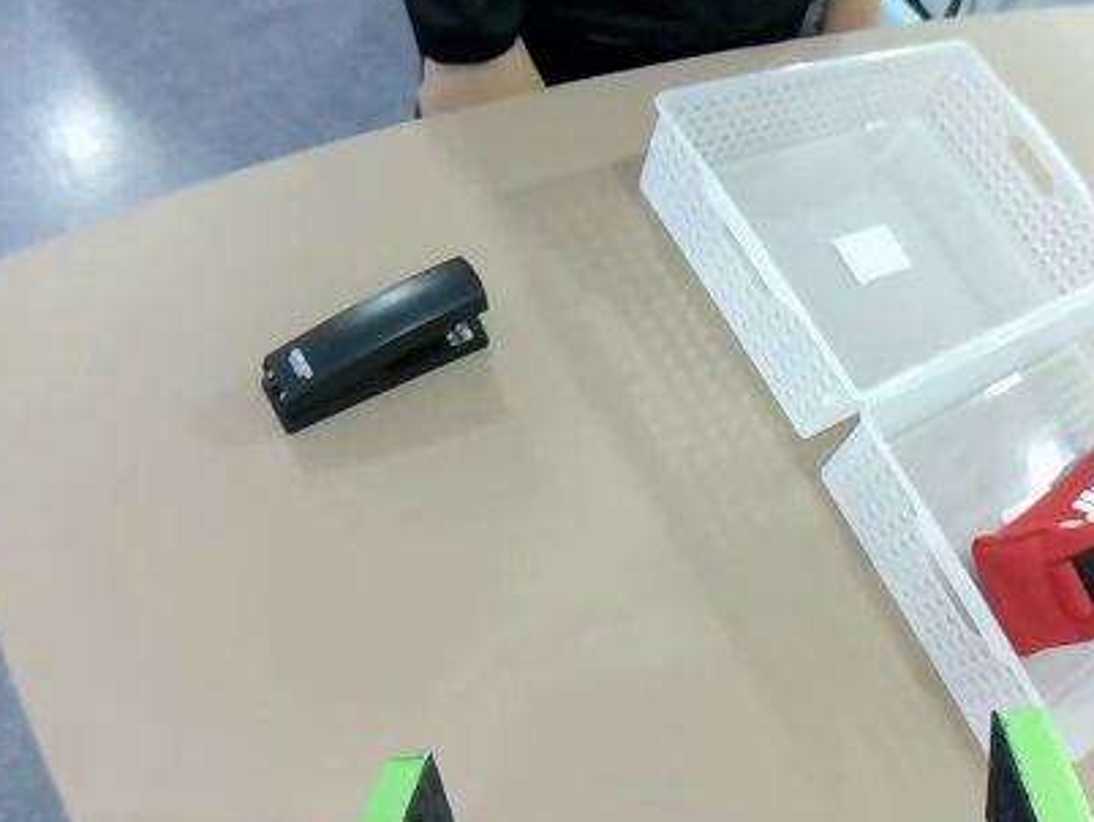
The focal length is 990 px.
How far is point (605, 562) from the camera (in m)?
0.501
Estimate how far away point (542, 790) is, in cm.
44.8
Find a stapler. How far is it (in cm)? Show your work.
Position in the image: (382, 344)
Edge pixels: (265, 393), (486, 294)
Size in pixels = √((486 - 265)² + (393 - 294)²) = 242 px
True size ≈ 11.9 cm
Distance from the camera = focal length × true size / size in pixels = 990 × 11.9 / 242 = 48.7 cm
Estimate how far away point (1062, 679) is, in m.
0.554
